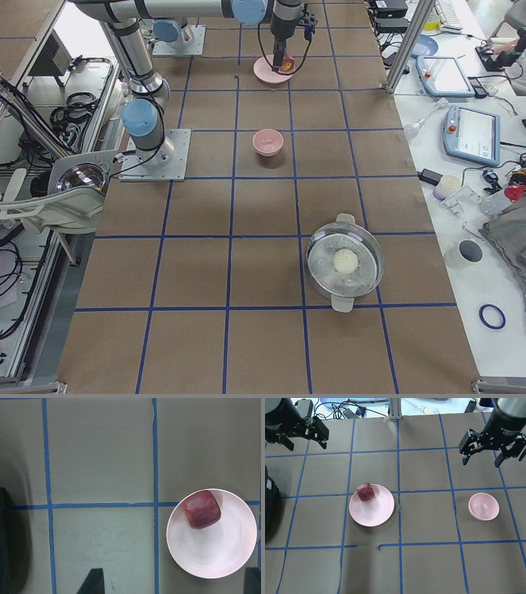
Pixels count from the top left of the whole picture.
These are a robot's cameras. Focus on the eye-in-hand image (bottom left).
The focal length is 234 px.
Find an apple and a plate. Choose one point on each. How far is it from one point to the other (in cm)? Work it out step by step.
Apple: at (202, 509), depth: about 45.1 cm
Plate: at (213, 553), depth: about 53.3 cm
Offset across the image: about 10.5 cm
Depth offset = 53.3 - 45.1 = 8.2 cm
Distance = sqrt(offset across the image^2 + depth offset^2) = sqrt(10.5^2 + 8.2^2) = 13.3 cm
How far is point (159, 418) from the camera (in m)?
0.51
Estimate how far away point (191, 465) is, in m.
0.52
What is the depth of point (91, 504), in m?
0.53
